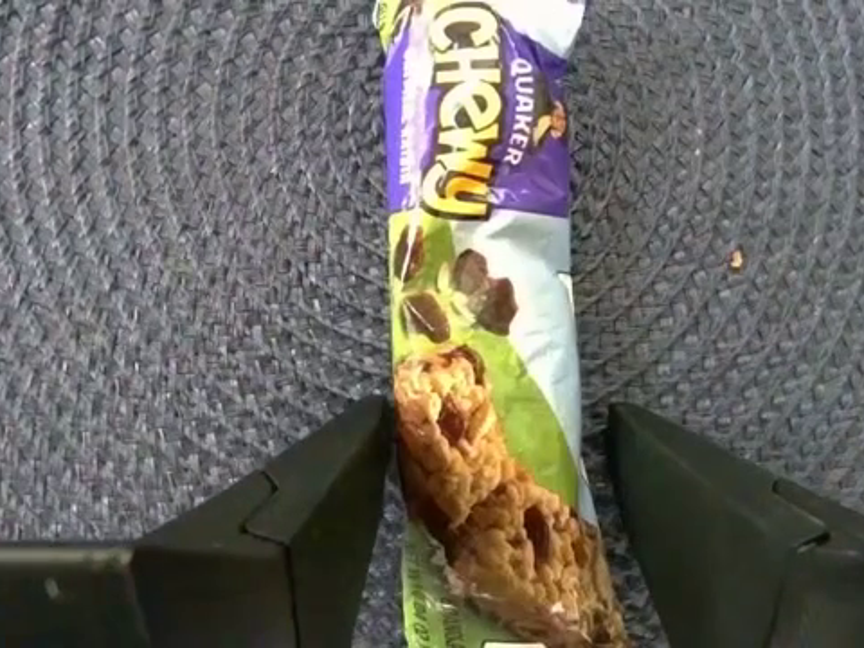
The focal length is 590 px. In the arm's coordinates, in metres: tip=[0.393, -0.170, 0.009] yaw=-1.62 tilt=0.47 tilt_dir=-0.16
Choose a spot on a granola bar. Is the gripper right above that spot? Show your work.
Granola bar: pixel (479, 270)
Going straight down, the gripper lands at: (510, 430)
Error right in the image ≈ -0.007 m
Error up in the image ≈ 0.027 m
Image right, in the arm's axes = (cos(yaw), sin(yaw)) = (cos(-1.62), sin(-1.62)) = (-0.049, -0.999)
Image up, in the arm's axes = (-sin(yaw), cos(yaw)) = (0.999, -0.049)
Move = error right × image right + error up × image up = -0.007 × (-0.049, -0.999) + 0.027 × (0.999, -0.049) = (0.027, 0.006) m
Goal = tip + move = (0.393, -0.170) + (0.027, 0.006) = (0.420, -0.164) m
Distance to move = √(0.027² + 0.006²) = 0.028 m
Lined up (within 0.02 m)? 0.028 ≥ 0.02, so no
